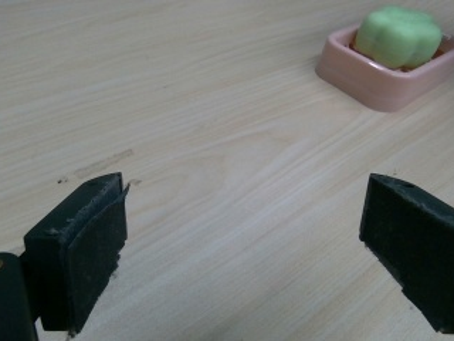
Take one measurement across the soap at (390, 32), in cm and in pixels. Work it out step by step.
Real size ≈ 6.4 cm
Opposite edges: (365, 20), (433, 53)
Size in pixels = √((433 - 365)² + (53 - 20)²) = 76 px
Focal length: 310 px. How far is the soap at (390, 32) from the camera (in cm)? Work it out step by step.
Distance from the camera = focal length · real size / size in pixels = 310 · 6.4 / 76 = 26.1 cm
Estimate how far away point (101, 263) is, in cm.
8.1
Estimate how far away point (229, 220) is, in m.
0.183
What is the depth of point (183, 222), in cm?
18.0
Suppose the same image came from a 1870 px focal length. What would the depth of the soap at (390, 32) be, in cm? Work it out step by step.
Distance from the camera = focal length · real size / size in pixels = 1870 · 6.4 / 76 = 157.5 cm
